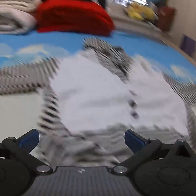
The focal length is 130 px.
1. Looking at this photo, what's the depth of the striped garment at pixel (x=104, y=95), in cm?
38.1
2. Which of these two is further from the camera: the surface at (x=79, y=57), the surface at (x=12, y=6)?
surface at (x=12, y=6)
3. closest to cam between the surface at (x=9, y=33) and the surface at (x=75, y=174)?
surface at (x=75, y=174)
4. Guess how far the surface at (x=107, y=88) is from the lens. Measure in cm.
41.3
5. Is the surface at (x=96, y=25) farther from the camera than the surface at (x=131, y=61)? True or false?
True
